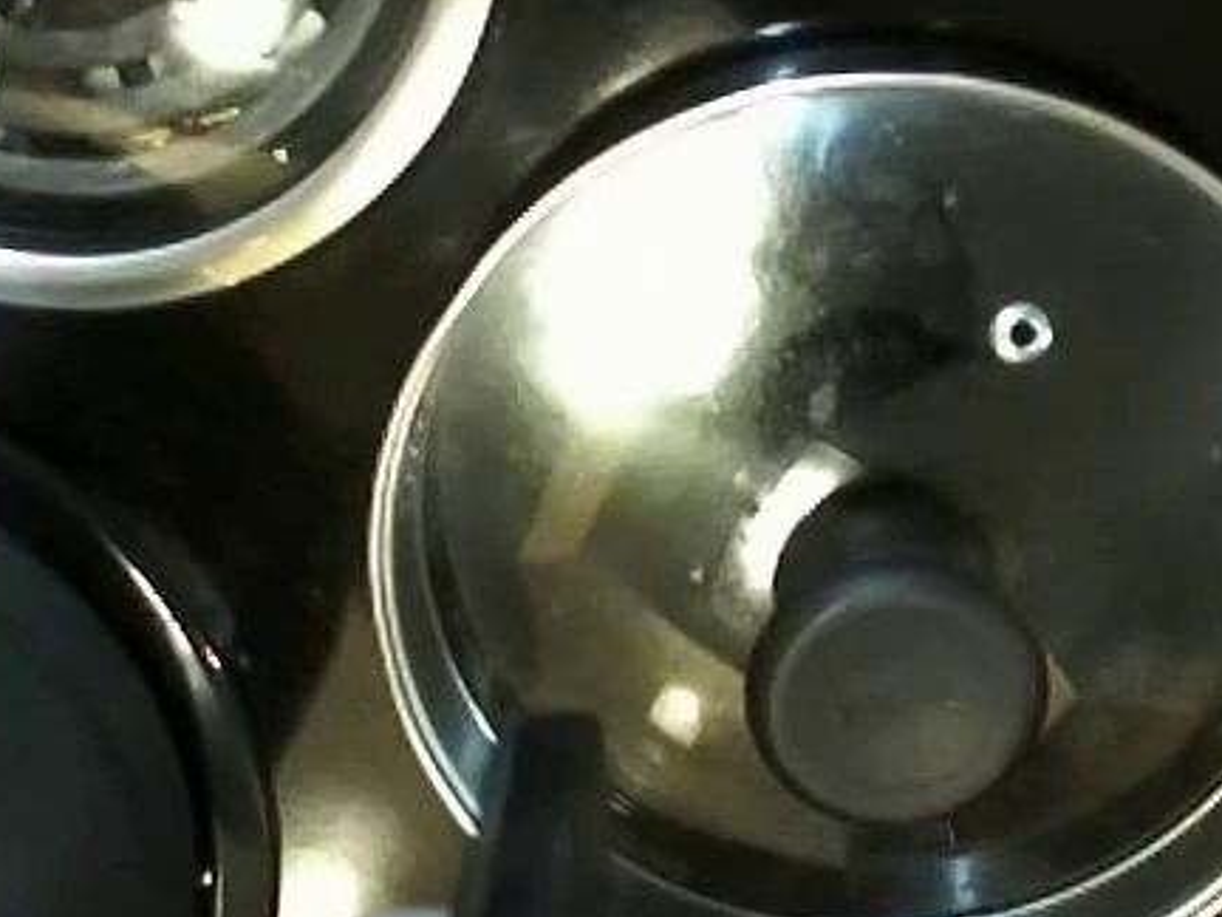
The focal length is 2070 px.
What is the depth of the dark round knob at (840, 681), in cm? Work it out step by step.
Actual span ≈ 4.9 cm
Opposite edges: (752, 729), (999, 598)
Span in pixels = √((999 - 752)² + (729 - 598)²) = 280 px
Depth = focal length × actual span / span in pixels = 2070 × 4.9 / 280 = 36.2 cm
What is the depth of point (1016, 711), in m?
0.360
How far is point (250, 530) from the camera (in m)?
0.445
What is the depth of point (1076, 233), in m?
0.397
